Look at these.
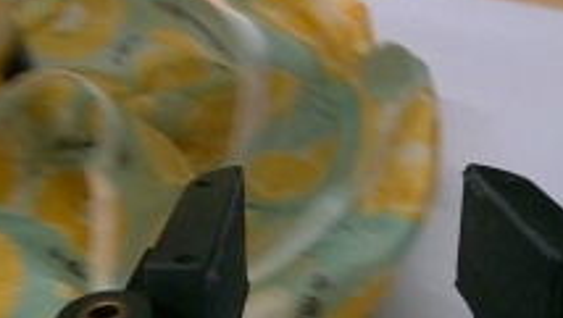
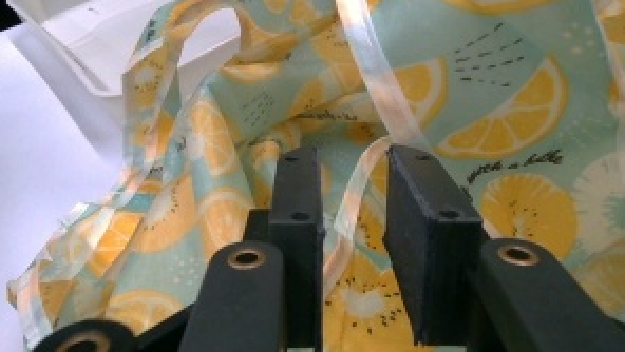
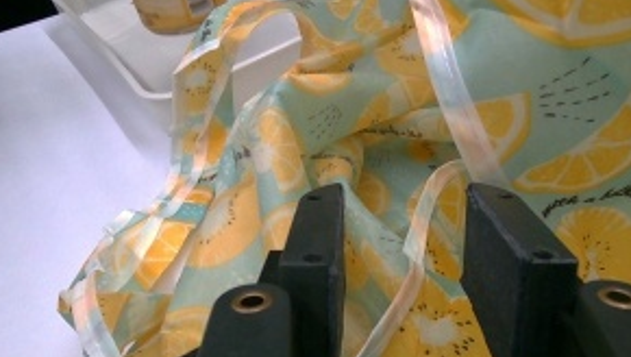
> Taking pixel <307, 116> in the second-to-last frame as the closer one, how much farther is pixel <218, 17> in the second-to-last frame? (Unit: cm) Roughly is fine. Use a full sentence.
Measured from the camera, pixel <218, 17> in the second-to-last frame sits behind pixel <307, 116> in the second-to-last frame by 20cm.
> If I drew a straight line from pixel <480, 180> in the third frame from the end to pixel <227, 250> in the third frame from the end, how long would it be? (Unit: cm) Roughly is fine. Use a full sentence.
Pixel <480, 180> in the third frame from the end and pixel <227, 250> in the third frame from the end are 4cm apart.
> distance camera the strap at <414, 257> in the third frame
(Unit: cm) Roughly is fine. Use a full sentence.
In camera coordinates, the strap at <414, 257> in the third frame has a depth of 16cm.
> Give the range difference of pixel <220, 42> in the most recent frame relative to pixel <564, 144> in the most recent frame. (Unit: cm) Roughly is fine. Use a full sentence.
Depth-wise, pixel <220, 42> in the most recent frame exceeds pixel <564, 144> in the most recent frame by 13cm.
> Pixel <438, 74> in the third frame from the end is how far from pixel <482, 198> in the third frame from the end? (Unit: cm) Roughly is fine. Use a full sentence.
Measured in 3D, the distance from pixel <482, 198> in the third frame from the end to pixel <438, 74> in the third frame from the end is 24cm.
